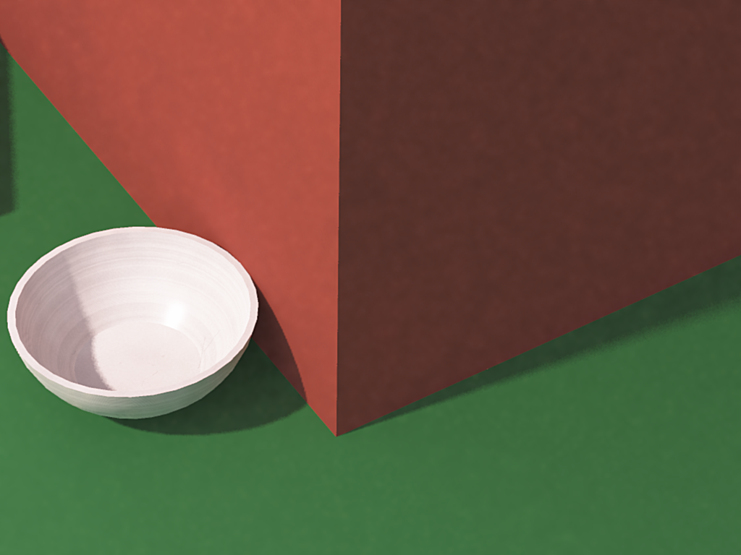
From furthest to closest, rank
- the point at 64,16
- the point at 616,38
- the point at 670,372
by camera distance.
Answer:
the point at 64,16 > the point at 670,372 > the point at 616,38

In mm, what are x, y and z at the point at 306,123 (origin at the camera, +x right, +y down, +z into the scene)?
(-23, -55, 714)

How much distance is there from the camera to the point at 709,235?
858 mm

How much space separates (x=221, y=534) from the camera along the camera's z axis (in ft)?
2.485

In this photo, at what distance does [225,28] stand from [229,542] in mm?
191

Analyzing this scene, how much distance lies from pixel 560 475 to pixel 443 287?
0.283 ft

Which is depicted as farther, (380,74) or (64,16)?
(64,16)

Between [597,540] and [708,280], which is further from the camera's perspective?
[708,280]

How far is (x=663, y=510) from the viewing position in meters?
0.770

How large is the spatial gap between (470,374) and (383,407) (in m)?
0.043

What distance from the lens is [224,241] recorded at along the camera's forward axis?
824 millimetres

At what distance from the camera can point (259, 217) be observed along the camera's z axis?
0.783 meters

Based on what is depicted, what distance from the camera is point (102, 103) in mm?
892

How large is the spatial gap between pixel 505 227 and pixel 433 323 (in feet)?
0.156

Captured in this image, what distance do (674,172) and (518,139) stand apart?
9.6cm

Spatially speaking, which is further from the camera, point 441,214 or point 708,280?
point 708,280

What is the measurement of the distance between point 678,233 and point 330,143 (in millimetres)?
203

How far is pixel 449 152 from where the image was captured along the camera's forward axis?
2.401 feet

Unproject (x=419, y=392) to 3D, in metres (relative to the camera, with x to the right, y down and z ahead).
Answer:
(0.020, 0.046, 0.809)

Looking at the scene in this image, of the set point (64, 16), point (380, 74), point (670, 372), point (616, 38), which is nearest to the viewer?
point (380, 74)

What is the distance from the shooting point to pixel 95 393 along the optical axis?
2.497 ft

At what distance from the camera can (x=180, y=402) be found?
77.5 centimetres

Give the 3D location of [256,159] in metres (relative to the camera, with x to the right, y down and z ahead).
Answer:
(-0.043, -0.045, 0.765)
